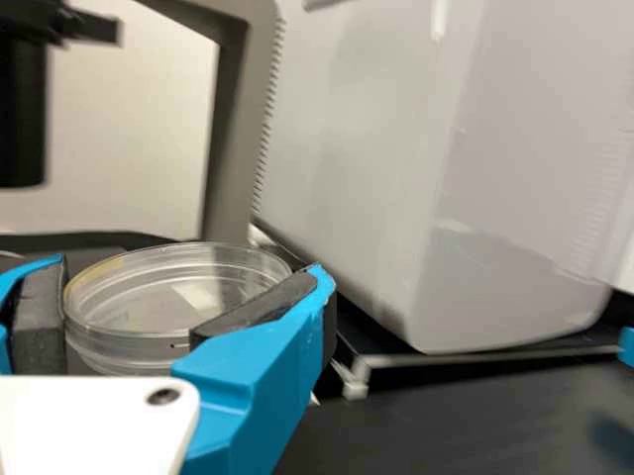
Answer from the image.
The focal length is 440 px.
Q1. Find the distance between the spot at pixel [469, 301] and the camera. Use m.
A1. 0.313 m

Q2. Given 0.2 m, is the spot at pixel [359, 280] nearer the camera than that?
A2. no

